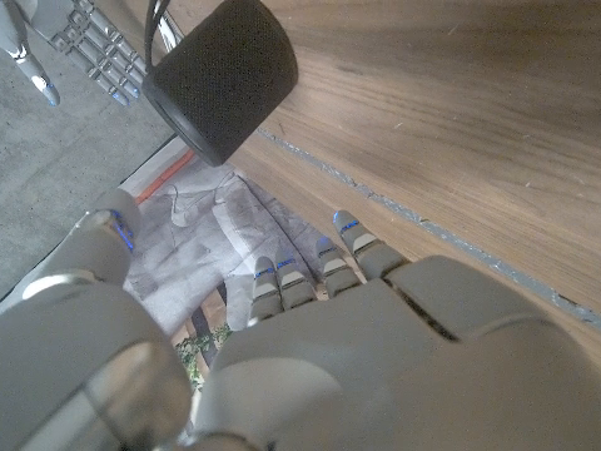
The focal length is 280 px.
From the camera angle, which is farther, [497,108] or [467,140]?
[467,140]

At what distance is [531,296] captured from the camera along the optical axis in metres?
0.225

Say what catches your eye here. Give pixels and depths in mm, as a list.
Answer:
- speaker [220, 77]: 205 mm

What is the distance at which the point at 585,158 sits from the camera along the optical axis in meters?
0.127

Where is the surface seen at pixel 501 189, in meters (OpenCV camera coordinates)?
(0.122, -0.020, 0.172)

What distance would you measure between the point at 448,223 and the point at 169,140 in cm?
97.2

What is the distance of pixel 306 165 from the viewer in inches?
15.08

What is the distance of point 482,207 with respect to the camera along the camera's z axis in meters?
0.195

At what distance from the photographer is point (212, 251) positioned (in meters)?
0.681

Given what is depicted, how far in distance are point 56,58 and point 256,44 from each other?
34.65 inches

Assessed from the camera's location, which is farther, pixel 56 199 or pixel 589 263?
pixel 56 199

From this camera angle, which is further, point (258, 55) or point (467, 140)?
point (258, 55)

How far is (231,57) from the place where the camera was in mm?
204

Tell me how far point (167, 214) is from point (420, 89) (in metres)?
0.766

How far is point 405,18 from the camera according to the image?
0.141 metres

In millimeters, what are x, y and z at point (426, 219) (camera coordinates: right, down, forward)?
(115, -4, 258)

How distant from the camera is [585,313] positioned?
0.196 metres

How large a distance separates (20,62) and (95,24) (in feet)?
0.359
